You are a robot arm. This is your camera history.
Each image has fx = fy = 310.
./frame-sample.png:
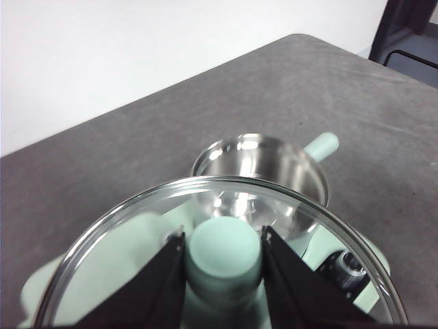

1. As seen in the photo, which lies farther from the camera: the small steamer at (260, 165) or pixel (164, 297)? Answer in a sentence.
Between the small steamer at (260, 165) and pixel (164, 297), the more distant from the lens is the small steamer at (260, 165).
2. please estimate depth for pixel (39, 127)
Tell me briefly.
The distance between the lens and pixel (39, 127) is 575 mm.
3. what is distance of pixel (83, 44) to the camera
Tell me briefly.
Pixel (83, 44) has a depth from the camera of 545 mm.
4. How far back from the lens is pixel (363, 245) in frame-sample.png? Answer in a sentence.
From the look of it, pixel (363, 245) in frame-sample.png is 161 mm from the camera.
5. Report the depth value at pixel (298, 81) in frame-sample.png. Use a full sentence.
The distance from the camera to pixel (298, 81) in frame-sample.png comes out to 764 mm.
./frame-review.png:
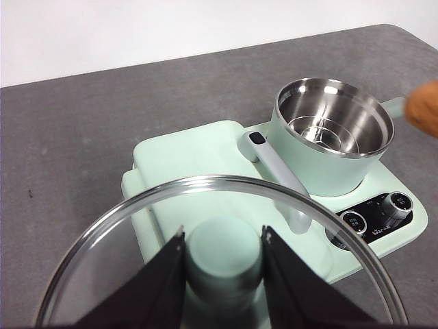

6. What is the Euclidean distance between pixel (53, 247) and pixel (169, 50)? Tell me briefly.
The straight-line distance between pixel (53, 247) and pixel (169, 50) is 483 mm.
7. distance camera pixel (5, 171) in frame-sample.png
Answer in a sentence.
The image puts pixel (5, 171) in frame-sample.png at a depth of 530 mm.
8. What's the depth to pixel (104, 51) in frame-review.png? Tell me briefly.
Pixel (104, 51) in frame-review.png sits 637 mm from the camera.
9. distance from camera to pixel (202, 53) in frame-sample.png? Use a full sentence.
The distance from the camera to pixel (202, 53) in frame-sample.png comes out to 749 mm.
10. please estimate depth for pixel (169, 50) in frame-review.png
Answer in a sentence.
In camera coordinates, pixel (169, 50) in frame-review.png has a depth of 703 mm.
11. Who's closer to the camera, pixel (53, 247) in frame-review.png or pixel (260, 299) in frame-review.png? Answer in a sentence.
Comparing how far pixel (53, 247) in frame-review.png and pixel (260, 299) in frame-review.png are from the camera, the nearer is pixel (260, 299) in frame-review.png.
